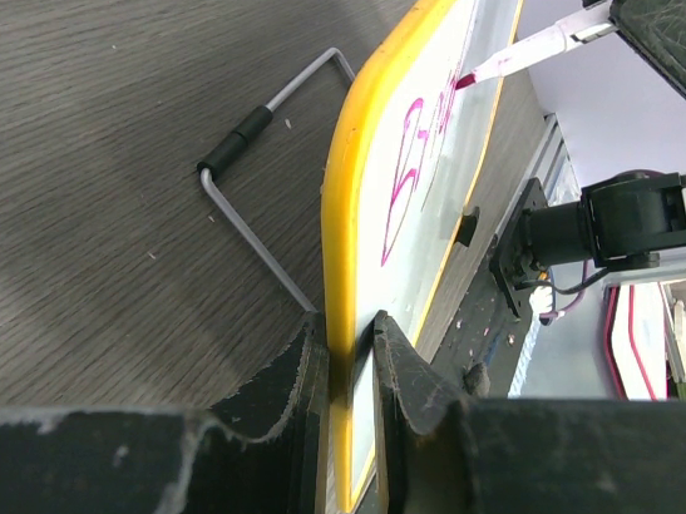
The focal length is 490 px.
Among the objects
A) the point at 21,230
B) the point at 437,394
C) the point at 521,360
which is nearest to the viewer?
the point at 437,394

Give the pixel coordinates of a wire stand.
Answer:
(236, 142)

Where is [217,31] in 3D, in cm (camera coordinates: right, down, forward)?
(-6.3, -11.3, 25.0)

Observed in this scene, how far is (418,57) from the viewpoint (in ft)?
0.326

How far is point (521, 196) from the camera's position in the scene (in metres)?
0.559

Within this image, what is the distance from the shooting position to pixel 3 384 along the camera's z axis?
155mm

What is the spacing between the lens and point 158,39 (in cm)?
22.3

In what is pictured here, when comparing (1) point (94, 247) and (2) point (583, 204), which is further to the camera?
(2) point (583, 204)

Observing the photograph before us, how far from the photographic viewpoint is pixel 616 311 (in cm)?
76.7

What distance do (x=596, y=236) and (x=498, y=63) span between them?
1.173 feet

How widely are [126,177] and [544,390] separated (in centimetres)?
47.0

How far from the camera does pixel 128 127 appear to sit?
204 mm

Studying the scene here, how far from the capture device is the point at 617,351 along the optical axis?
721mm

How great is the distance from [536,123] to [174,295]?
61.3 centimetres

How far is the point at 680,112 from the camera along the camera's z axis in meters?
0.662

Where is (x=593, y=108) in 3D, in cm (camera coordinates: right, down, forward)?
(36.7, -21.7, 70.5)

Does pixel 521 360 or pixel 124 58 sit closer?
pixel 124 58

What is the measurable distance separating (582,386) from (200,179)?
1.892ft
